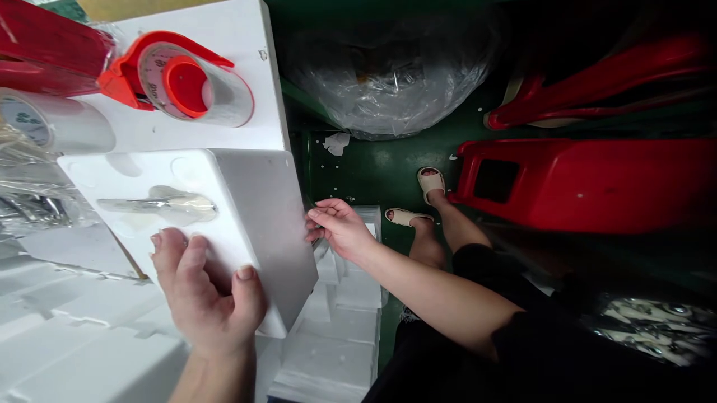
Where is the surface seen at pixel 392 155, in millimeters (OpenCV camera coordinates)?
(199, -327, 933)

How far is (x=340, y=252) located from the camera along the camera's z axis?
286 mm

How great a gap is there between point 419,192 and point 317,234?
81.5 centimetres

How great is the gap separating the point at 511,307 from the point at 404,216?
0.773 metres

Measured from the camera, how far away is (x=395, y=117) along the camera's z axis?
0.546m

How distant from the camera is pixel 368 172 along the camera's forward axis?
98.8 cm

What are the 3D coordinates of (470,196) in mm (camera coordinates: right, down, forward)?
(508, -27, 765)

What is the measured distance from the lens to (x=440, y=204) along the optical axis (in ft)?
2.673

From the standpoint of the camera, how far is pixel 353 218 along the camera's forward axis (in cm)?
28.9

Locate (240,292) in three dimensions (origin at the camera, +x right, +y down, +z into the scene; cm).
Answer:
(-11.1, 11.7, 16.6)

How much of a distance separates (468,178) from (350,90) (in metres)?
0.667

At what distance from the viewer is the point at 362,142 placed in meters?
0.927

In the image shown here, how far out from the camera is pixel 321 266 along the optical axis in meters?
0.831

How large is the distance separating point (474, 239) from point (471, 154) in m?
0.482

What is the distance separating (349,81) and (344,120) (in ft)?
0.453

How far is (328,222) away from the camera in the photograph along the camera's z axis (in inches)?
10.15

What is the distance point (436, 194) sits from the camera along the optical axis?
85.1 cm

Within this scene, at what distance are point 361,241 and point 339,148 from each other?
83.8 centimetres
